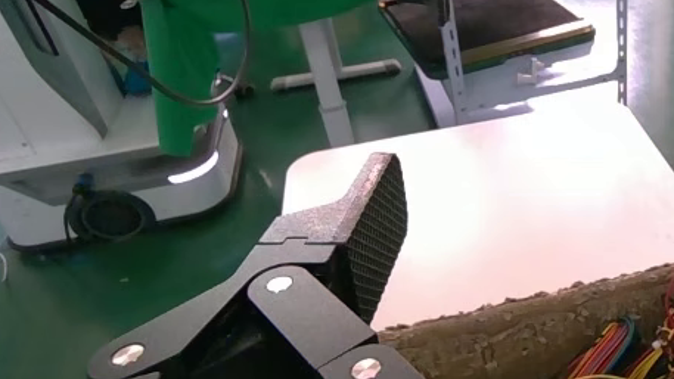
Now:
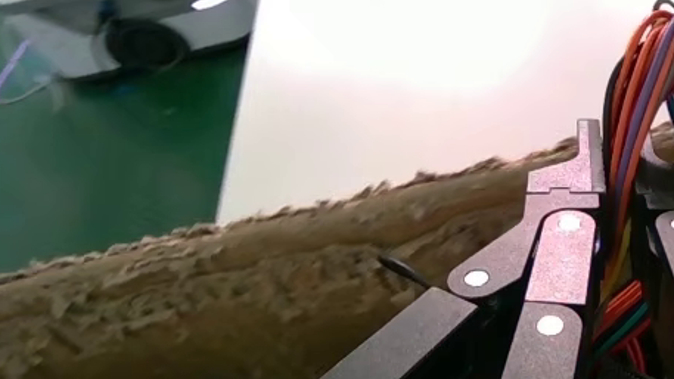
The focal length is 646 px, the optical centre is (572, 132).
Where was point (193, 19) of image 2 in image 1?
[164, 193]
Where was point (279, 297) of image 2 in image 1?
[433, 364]
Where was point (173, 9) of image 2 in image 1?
[146, 183]
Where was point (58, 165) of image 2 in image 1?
out of view
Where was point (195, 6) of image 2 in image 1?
[171, 180]
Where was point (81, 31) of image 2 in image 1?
[51, 202]
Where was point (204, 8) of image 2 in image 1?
[178, 182]
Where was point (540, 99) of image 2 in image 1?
[516, 268]
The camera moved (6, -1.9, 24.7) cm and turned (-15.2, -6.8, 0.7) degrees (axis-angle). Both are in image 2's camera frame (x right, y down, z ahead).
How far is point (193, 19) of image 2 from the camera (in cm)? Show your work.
Match in image 1: (164, 193)
Lens distortion: small
With the camera's turn undone = (164, 193) rotated by (15.2, 6.8, -0.7) degrees = (261, 26)
Disparity in x = 261 − 193 = 68 px
Pixels from centre = 261 − 572 = -311 px
Depth = (focal length × move right − pixels from centre × move ahead) / disparity = (646 × 6 − (-311) × 24.7) / 68 = (3876 − (-7681.7)) / 68 = 11557.7 / 68 = 170.0 cm
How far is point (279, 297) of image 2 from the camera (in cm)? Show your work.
Match in image 1: (433, 364)
Lens distortion: small
With the camera's turn undone = (433, 364) rotated by (15.2, 6.8, -0.7) degrees = (519, 182)
Disparity in x = 519 − 279 = 240 px
Pixels from centre = 519 − 572 = -53 px
Depth = (focal length × move right − pixels from centre × move ahead) / disparity = (646 × 6 − (-53) × 24.7) / 240 = (3876 − (-1309.1)) / 240 = 5185.1 / 240 = 21.6 cm
